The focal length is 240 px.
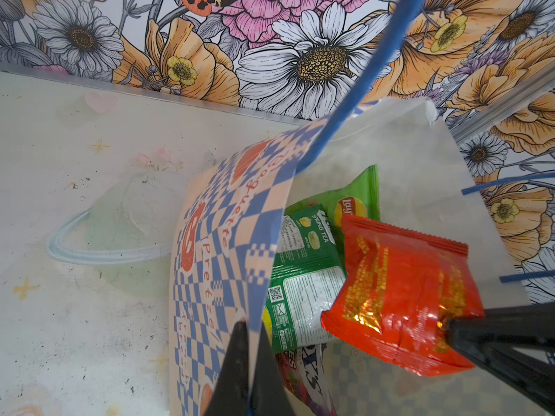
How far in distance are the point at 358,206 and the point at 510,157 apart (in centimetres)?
74.2

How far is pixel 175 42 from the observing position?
1.327 feet

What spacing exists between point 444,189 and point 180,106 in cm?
45.8

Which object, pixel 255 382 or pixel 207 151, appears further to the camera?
pixel 207 151

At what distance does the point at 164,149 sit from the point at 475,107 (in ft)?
2.793

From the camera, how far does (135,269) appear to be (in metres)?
0.316

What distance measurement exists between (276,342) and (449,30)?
0.631 meters

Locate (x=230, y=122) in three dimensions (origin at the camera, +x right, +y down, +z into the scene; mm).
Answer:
(-105, -176, 505)

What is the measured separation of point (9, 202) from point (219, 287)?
0.380 meters

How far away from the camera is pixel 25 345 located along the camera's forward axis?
0.784ft

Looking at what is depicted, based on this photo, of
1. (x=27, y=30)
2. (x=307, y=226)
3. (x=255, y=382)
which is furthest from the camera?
(x=27, y=30)

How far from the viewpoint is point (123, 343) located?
27.9 cm

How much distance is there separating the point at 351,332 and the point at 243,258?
0.096 meters

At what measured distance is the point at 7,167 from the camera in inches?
11.56

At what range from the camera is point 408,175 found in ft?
0.921

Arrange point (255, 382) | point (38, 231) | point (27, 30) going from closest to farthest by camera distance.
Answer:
point (255, 382) < point (38, 231) < point (27, 30)

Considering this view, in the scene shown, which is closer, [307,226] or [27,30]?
[307,226]

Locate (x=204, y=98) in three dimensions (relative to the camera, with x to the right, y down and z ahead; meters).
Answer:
(-0.168, -0.235, 0.521)

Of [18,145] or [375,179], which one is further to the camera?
[18,145]

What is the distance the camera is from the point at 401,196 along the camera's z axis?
0.284 metres

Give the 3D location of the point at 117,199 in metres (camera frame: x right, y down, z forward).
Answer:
(-0.249, -0.012, 0.342)

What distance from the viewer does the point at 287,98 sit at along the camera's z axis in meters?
0.569

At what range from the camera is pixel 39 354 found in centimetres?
24.2
